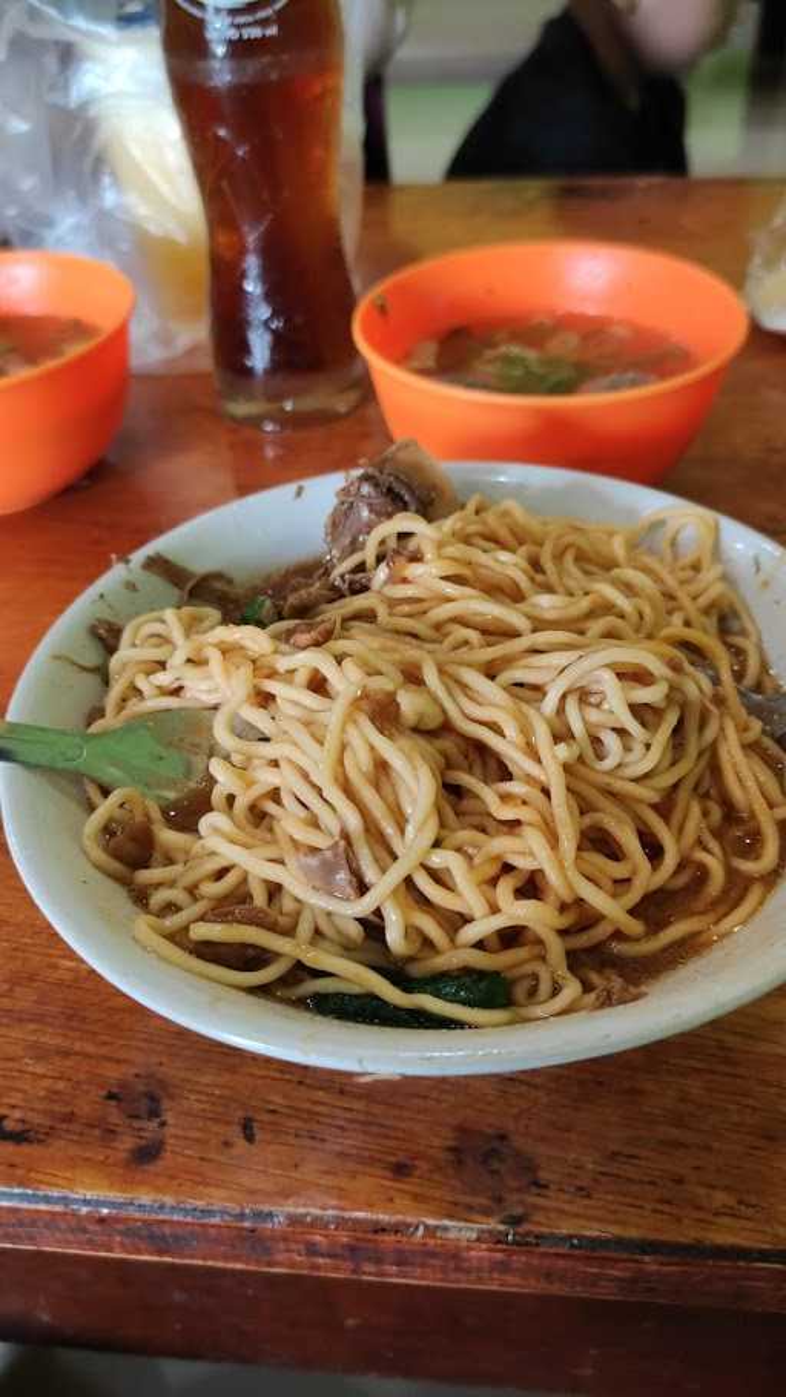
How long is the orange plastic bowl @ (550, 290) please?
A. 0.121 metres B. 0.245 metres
A
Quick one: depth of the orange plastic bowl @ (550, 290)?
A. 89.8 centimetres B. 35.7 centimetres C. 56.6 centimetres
C
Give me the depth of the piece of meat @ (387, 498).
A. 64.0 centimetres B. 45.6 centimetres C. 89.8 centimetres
B
